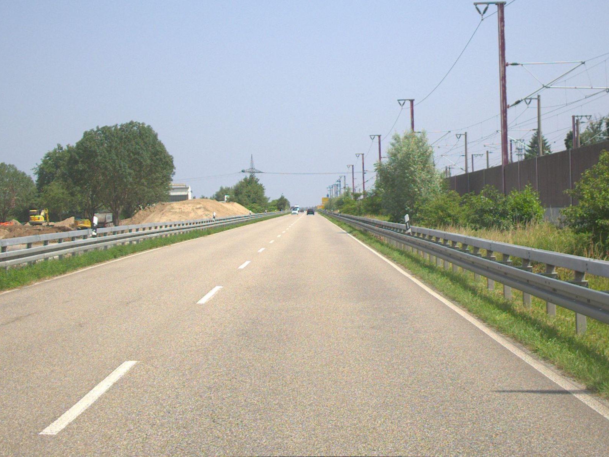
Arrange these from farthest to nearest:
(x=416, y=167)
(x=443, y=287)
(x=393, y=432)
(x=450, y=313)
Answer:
(x=416, y=167), (x=443, y=287), (x=450, y=313), (x=393, y=432)

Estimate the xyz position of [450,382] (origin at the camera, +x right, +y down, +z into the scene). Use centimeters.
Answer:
(129, 135, 1150)

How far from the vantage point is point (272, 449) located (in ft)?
27.2

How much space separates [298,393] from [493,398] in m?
1.59

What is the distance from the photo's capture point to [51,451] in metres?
8.19

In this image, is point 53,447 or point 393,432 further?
point 393,432

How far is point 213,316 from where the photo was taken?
18.1 meters

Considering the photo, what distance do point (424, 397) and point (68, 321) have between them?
26.4 feet

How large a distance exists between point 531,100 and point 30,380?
190 feet

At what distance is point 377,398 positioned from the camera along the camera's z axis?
413 inches

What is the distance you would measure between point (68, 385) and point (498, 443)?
4.26 m

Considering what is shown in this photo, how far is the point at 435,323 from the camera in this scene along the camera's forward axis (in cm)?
1724

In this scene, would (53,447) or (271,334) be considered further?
(271,334)

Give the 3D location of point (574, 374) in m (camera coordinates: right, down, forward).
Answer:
(2.48, 1.33, 11.96)

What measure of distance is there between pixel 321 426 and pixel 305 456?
1.17 metres

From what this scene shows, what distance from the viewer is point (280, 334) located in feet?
51.4

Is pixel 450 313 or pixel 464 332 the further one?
pixel 450 313

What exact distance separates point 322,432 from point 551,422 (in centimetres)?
170

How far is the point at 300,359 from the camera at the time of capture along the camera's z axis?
1315 cm

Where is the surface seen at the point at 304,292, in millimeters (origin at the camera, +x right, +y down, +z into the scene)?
(2, 1132, 23284)

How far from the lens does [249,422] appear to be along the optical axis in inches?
367

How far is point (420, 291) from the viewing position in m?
23.8

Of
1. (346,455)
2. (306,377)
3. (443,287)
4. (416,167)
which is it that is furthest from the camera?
(416,167)
